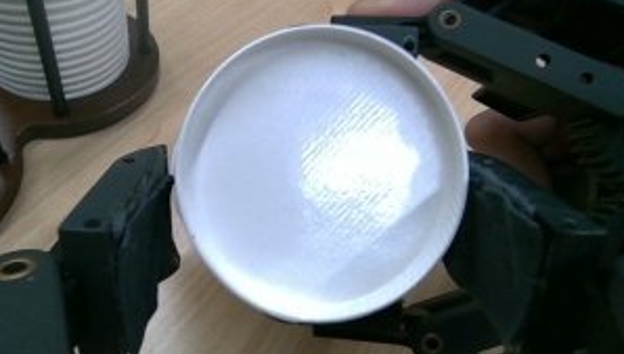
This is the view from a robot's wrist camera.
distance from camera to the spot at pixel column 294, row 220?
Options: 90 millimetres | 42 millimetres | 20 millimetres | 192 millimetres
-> 90 millimetres
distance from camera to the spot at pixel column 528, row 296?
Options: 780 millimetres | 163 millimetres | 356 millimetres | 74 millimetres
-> 74 millimetres
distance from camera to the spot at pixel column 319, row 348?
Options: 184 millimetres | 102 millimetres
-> 184 millimetres
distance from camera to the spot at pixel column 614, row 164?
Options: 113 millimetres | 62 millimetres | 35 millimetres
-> 113 millimetres
